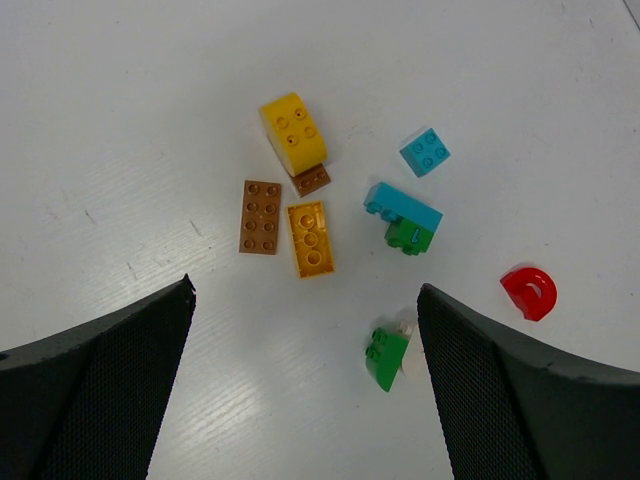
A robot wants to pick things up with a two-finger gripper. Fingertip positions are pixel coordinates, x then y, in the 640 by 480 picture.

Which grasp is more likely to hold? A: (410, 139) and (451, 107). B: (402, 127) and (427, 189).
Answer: B

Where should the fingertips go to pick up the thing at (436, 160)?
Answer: [[400, 170], [444, 138]]

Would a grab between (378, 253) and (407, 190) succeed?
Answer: Yes

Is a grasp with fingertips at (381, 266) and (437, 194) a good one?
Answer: Yes

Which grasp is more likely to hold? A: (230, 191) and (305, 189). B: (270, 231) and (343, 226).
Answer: B

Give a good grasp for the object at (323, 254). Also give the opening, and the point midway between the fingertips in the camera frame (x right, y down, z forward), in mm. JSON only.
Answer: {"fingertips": [[278, 245], [337, 234]], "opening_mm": 54, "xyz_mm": [-9, -2, 351]}

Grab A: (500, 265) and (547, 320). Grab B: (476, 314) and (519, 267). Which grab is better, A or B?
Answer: A

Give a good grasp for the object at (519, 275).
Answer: [[506, 308], [550, 272]]

